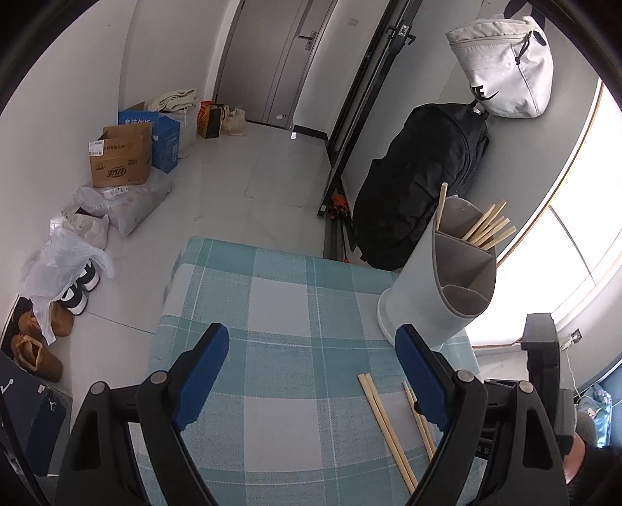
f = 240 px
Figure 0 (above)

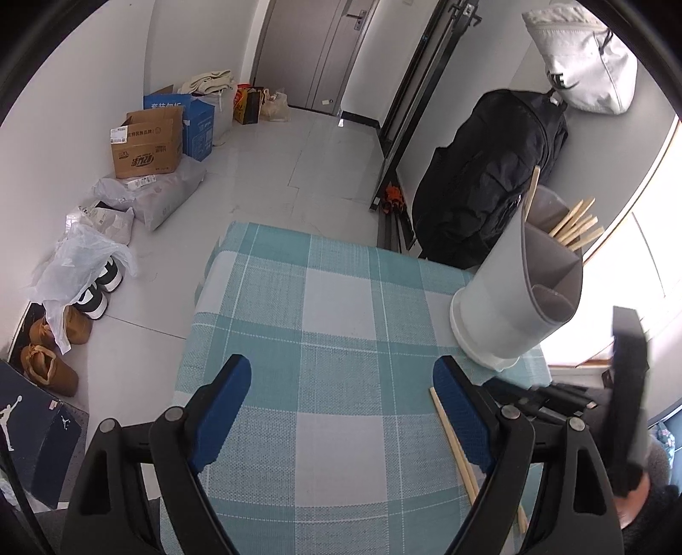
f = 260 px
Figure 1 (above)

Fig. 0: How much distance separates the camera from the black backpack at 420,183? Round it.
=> 43 cm
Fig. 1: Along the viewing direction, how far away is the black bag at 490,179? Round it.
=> 39 cm
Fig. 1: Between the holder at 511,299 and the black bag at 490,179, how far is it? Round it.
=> 31 cm
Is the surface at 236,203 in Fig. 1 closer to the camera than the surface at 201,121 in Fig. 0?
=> yep
